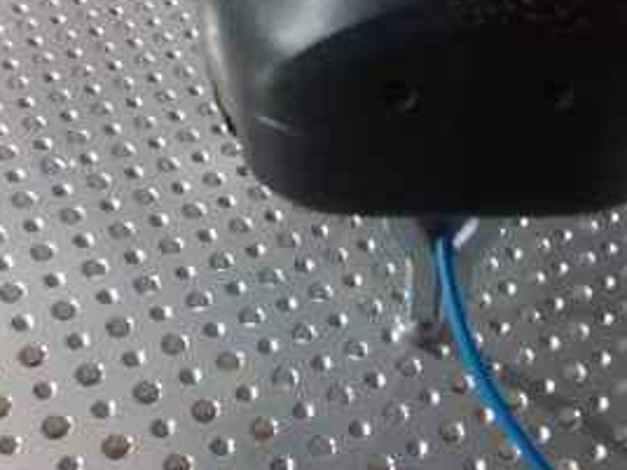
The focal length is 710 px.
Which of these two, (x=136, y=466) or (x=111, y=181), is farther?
(x=111, y=181)

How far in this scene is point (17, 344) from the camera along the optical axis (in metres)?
0.248

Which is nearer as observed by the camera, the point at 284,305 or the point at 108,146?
the point at 284,305

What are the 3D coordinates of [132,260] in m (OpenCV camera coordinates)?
(-0.069, 0.010, 0.280)

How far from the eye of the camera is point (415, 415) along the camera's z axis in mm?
240

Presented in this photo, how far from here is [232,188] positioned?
0.304 metres

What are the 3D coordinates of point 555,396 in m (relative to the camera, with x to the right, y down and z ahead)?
(0.088, 0.059, 0.249)

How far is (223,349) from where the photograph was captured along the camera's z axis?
0.253 meters

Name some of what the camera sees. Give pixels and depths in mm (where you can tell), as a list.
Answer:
- cable [487, 398]
- perforated worktop [113, 319]: 258 mm

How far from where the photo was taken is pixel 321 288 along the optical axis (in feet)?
0.904

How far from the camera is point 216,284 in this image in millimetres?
271

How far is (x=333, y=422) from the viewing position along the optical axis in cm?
23.7

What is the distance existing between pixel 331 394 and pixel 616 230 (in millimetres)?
154

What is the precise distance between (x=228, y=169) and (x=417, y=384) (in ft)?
0.414

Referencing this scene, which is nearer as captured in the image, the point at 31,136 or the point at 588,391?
the point at 588,391

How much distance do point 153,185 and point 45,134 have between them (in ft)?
0.175

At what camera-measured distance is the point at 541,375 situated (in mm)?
255

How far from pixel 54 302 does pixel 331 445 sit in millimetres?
110
